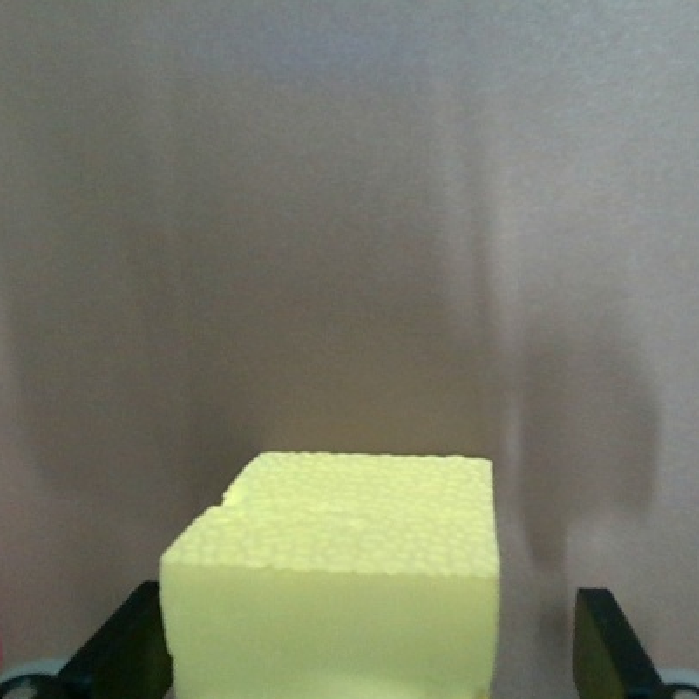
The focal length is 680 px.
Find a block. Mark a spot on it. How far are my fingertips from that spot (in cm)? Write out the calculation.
Where the fingertips would meet: at (377, 623), depth ~ 16.4 cm
Block: at (332, 595), depth ~ 11.2 cm
Forward = object depth - fingertip depth = 11.2 - 16.4 = -5.2 cm
Right of the fingertips ~ -0.4 cm
Down from the fingertips ~ -2.4 cm
Straight-line distance = sqrt(forward**2 + right**2 + down**2) = sqrt((-5.2)**2 + (-0.4)**2 + (-2.4)**2) = 5.7 cm
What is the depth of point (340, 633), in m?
0.113
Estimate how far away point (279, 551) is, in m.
0.118
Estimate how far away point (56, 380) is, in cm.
17.2
